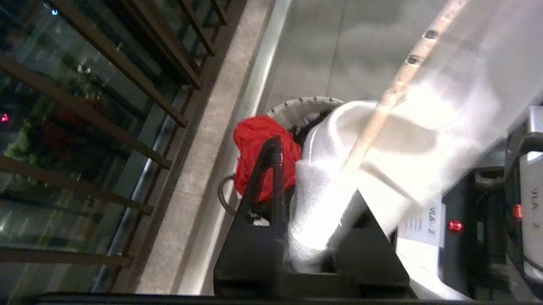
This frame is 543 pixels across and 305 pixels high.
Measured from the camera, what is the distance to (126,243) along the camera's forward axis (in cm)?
70.2

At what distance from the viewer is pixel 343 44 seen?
1.189 metres

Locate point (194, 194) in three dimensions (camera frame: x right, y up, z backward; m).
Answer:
(-0.221, -0.108, -0.773)

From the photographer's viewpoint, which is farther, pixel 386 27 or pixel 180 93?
pixel 386 27

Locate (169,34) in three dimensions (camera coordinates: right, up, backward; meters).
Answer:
(-0.267, 0.313, -0.704)

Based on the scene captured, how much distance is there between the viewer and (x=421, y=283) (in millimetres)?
587

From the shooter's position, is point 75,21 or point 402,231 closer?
point 75,21

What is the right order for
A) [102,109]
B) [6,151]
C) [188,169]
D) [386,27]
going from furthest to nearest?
[386,27]
[188,169]
[102,109]
[6,151]

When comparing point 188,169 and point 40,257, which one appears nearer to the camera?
point 40,257

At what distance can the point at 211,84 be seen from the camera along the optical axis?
862 mm

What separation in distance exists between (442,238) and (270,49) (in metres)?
0.884

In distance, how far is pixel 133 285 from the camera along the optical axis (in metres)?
0.697

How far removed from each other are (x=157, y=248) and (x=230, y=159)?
321 millimetres

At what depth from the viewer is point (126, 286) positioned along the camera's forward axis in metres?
0.677

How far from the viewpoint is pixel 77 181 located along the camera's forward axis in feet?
1.866

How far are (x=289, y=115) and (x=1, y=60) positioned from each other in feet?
1.937

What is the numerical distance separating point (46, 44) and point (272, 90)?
31.28 inches

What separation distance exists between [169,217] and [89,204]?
0.672ft

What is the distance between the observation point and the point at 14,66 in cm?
46.0

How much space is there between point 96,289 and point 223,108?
1.897ft

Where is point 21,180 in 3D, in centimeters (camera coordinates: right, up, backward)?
(-45.0, -4.3, -48.9)

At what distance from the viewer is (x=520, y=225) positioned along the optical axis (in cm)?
44.2

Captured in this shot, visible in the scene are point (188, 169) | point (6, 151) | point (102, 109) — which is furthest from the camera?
point (188, 169)
